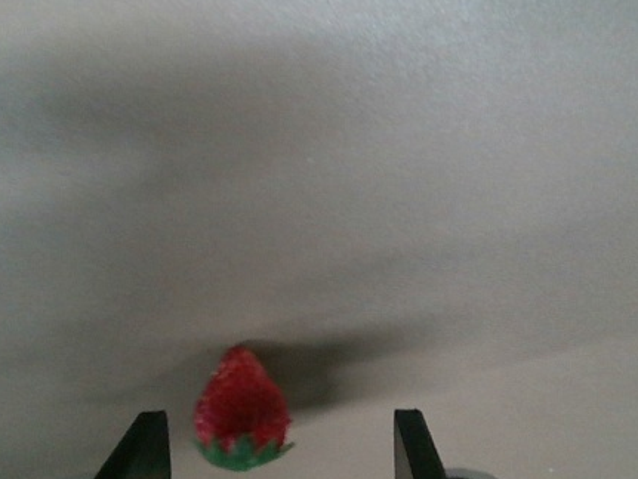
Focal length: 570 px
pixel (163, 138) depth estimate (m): 0.172
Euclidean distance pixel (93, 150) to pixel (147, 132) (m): 0.017
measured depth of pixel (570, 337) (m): 0.204
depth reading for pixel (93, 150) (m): 0.171
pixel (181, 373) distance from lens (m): 0.197
